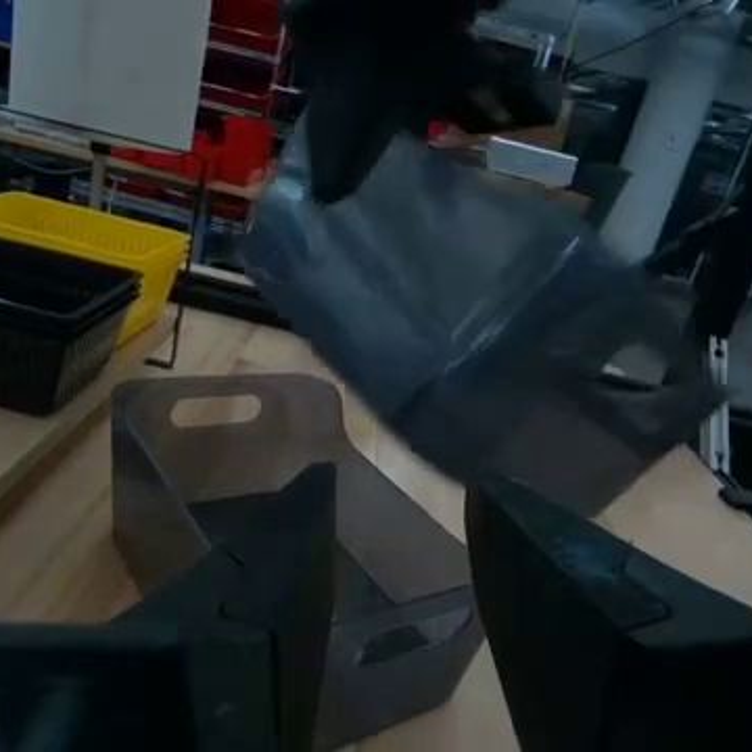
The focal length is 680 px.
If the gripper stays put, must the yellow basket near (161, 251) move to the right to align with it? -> yes
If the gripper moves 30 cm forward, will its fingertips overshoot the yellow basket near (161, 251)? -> no
